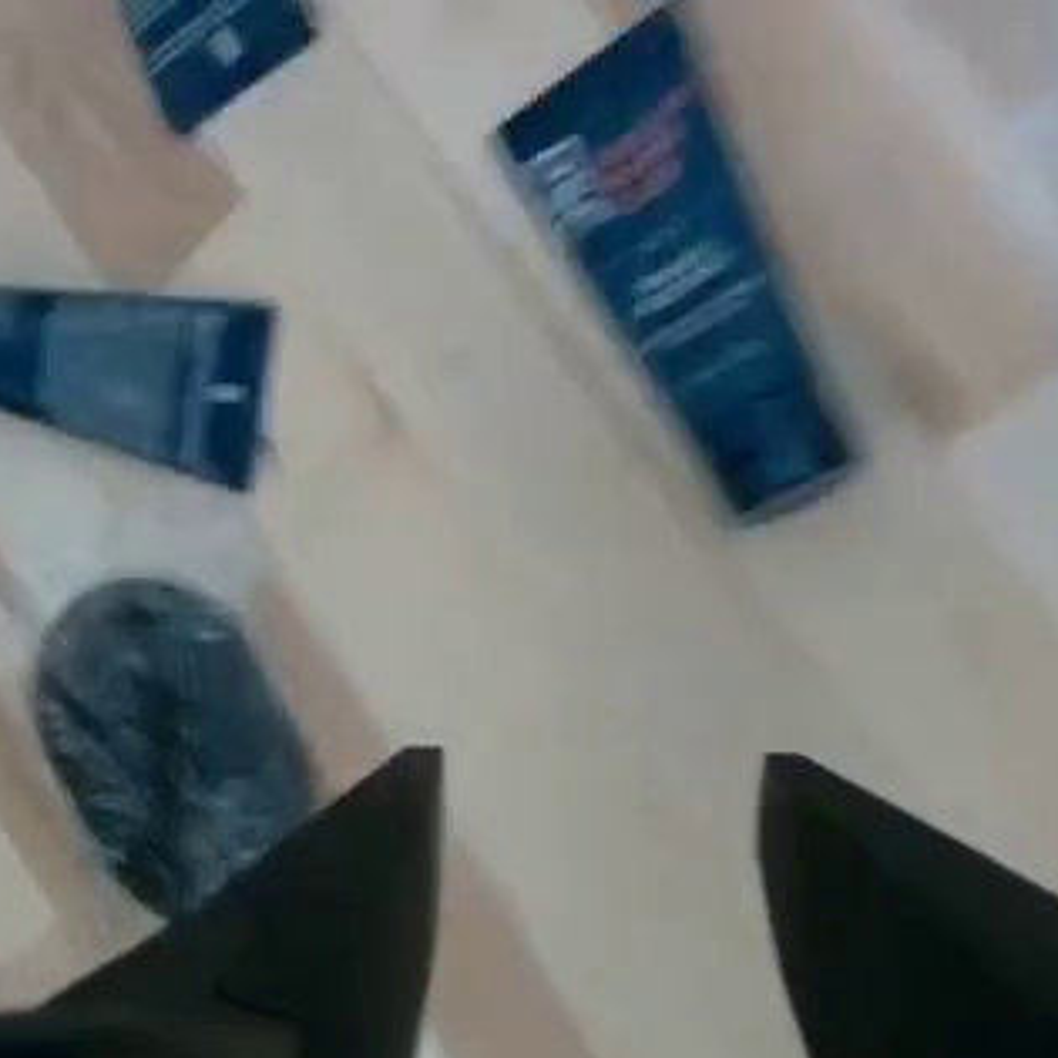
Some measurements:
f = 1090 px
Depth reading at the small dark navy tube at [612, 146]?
22 cm
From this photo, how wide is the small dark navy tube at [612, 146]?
3 cm
